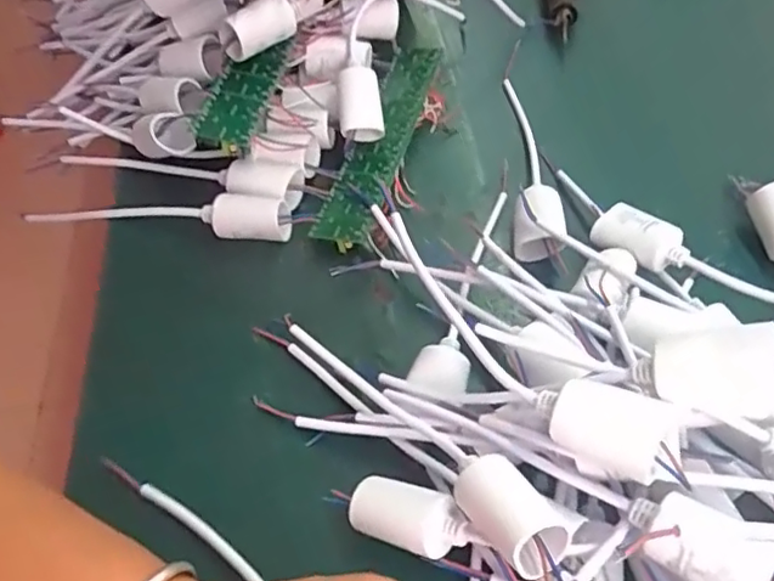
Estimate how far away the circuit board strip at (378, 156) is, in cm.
48.5
